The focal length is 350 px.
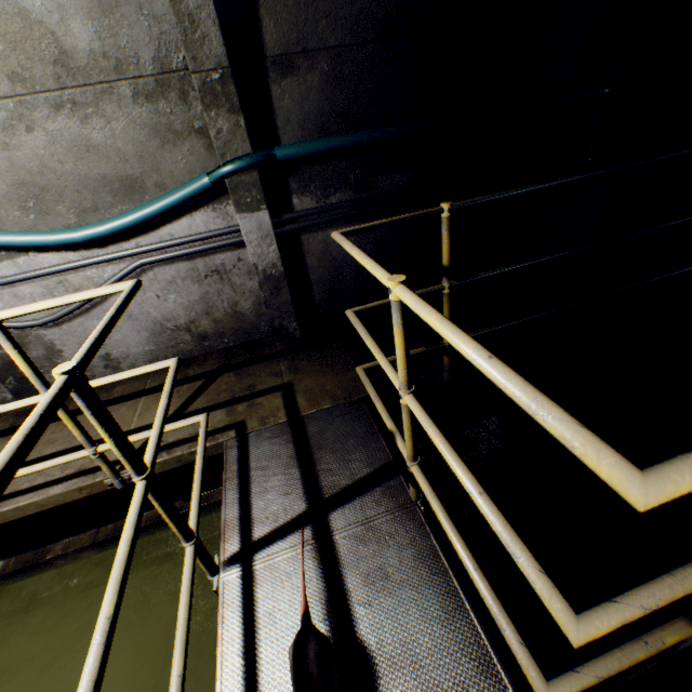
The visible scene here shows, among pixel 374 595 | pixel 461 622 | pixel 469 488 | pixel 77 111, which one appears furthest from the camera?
pixel 77 111

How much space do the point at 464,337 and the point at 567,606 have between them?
2.14 feet

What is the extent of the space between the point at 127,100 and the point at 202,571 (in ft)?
11.6

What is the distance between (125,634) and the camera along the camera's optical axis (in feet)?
7.97

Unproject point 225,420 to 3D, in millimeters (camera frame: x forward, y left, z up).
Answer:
(2660, 927, -569)

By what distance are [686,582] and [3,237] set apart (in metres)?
3.98

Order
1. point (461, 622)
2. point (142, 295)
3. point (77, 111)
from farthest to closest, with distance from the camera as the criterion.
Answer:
point (142, 295) → point (77, 111) → point (461, 622)

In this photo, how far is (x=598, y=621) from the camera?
76 cm

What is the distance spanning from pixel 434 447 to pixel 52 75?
3943 millimetres

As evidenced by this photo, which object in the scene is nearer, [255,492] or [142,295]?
[255,492]

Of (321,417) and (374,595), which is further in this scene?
(321,417)

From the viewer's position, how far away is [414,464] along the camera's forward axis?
171 centimetres

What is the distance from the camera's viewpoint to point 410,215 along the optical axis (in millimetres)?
2039

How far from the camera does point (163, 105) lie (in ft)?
8.25

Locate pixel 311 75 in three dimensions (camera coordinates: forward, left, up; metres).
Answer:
(2.66, 0.26, 2.08)

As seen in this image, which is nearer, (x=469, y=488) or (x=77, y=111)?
(x=469, y=488)

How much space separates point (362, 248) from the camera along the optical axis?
3529 millimetres

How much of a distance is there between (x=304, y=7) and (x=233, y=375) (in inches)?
111

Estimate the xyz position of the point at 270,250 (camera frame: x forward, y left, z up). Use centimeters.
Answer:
(307, 67, 85)

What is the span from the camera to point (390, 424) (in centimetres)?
197

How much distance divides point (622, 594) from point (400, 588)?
98 centimetres

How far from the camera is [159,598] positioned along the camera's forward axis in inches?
102

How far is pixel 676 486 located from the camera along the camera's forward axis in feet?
1.60
